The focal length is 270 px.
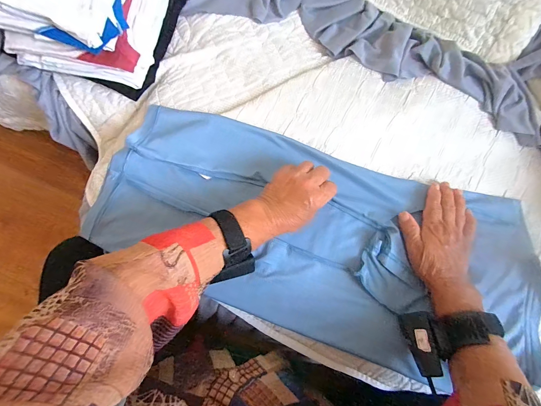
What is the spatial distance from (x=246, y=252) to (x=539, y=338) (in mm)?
401

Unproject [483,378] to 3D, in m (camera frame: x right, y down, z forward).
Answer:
(0.210, 0.173, 0.262)

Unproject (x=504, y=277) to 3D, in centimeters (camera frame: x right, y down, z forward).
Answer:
(32.8, 10.4, 37.1)

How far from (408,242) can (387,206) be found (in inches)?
2.37

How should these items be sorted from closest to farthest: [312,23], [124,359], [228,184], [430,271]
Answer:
[124,359]
[430,271]
[228,184]
[312,23]

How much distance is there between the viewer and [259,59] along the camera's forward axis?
476mm

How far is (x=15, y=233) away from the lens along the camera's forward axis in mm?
1125

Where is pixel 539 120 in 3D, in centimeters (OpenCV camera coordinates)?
(43.1, -13.2, 42.4)

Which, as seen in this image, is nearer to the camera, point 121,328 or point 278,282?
point 121,328

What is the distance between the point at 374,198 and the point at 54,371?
0.386m

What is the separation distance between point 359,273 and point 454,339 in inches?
4.85

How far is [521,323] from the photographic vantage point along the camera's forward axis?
353mm

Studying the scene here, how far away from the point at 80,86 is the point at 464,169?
655 millimetres

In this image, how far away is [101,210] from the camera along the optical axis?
0.405m

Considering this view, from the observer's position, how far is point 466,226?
38.0 cm

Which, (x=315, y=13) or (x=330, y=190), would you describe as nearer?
(x=330, y=190)

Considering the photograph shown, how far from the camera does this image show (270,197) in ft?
1.134

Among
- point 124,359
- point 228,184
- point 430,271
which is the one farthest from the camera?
point 228,184

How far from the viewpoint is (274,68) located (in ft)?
1.543

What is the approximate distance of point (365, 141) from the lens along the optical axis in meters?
0.434

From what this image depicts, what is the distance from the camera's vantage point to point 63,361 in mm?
182

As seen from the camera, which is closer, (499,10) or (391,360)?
(391,360)
